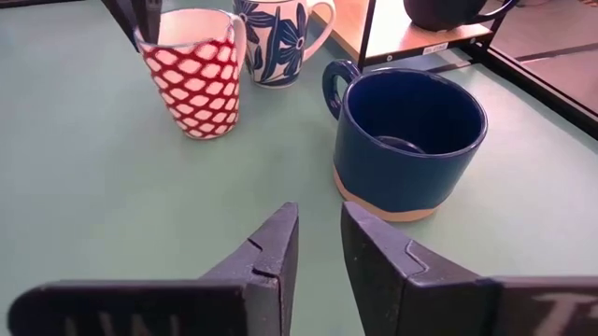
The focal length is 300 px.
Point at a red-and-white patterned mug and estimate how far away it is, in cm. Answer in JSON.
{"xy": [193, 60], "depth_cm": 24.4}
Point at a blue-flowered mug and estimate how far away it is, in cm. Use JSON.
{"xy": [275, 18], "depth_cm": 30.2}
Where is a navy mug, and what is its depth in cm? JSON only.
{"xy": [412, 118], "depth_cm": 28.3}
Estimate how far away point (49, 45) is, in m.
0.448
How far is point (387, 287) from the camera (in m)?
0.069
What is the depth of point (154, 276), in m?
0.221
